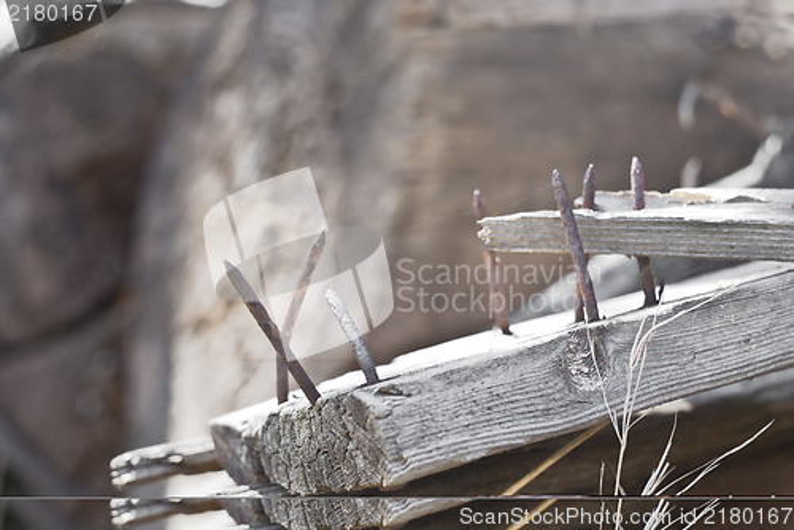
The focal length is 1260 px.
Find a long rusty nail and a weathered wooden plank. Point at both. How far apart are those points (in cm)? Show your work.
Long rusty nail: at (296, 311), depth ≈ 46.1 cm
Weathered wooden plank: at (164, 462), depth ≈ 53.2 cm
Offset in the image plane ≈ 9.0 cm
Depth offset = 53.2 - 46.1 = 7.1 cm
Total distance = sqrt(offset in the image plane^2 + depth offset^2) = sqrt(9.0^2 + 7.1^2) = 11.5 cm
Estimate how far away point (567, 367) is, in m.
0.424
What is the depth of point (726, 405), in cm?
51.4
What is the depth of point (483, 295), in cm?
49.1
